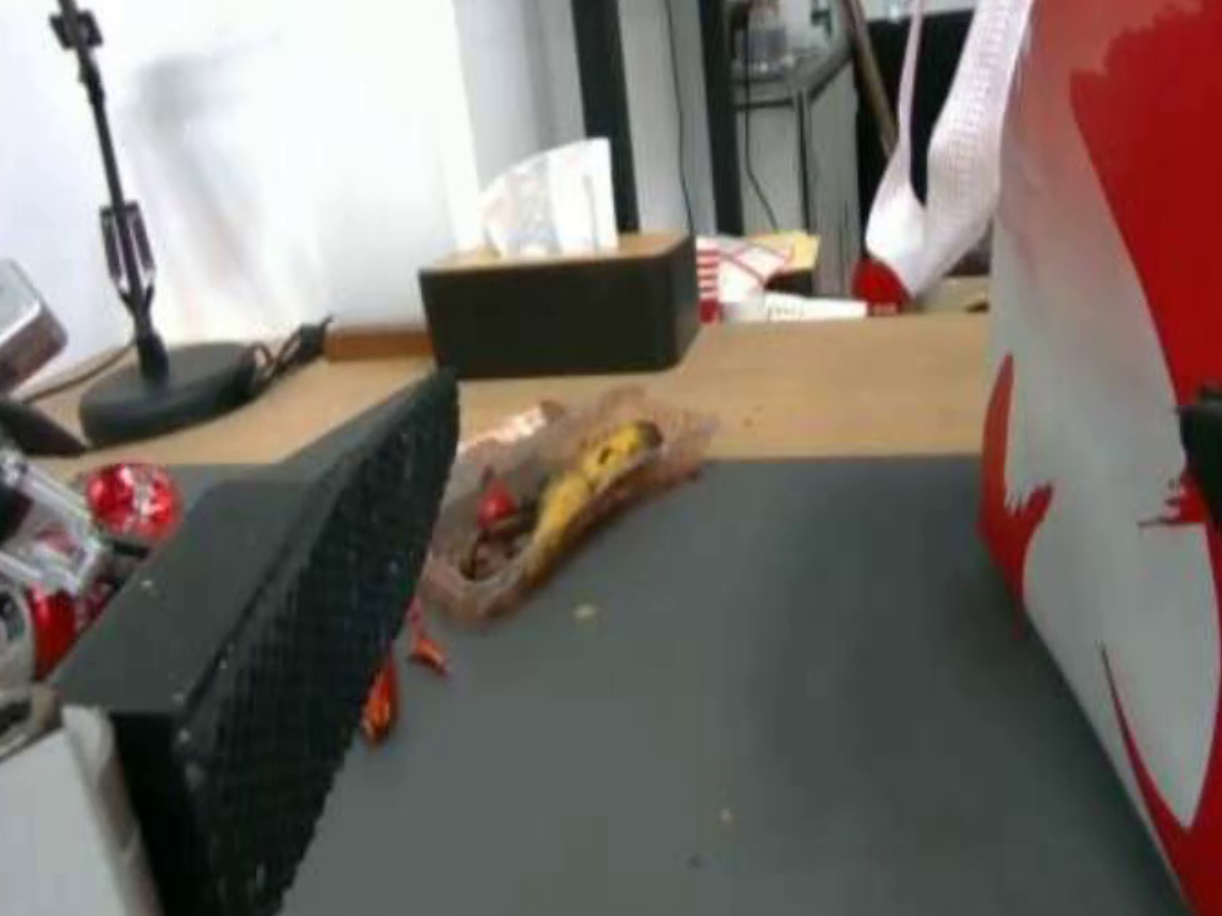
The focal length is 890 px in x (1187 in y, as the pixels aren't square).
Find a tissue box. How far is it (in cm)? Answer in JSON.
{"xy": [609, 312], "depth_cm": 74.9}
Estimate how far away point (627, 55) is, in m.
1.084
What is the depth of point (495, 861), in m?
0.341
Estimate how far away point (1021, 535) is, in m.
0.378
